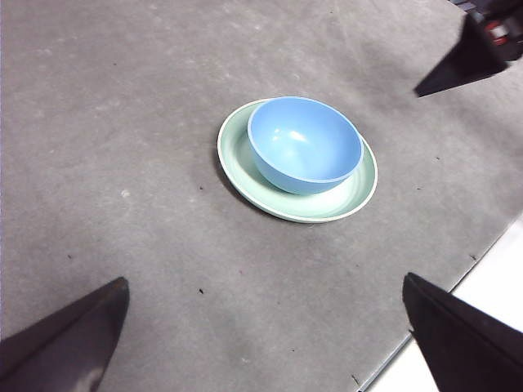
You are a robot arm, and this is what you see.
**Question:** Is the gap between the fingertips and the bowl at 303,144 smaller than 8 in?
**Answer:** No.

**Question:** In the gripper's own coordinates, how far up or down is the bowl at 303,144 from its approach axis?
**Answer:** 1.3 in down.

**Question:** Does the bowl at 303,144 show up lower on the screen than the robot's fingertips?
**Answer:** No.

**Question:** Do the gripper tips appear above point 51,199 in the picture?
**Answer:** No.

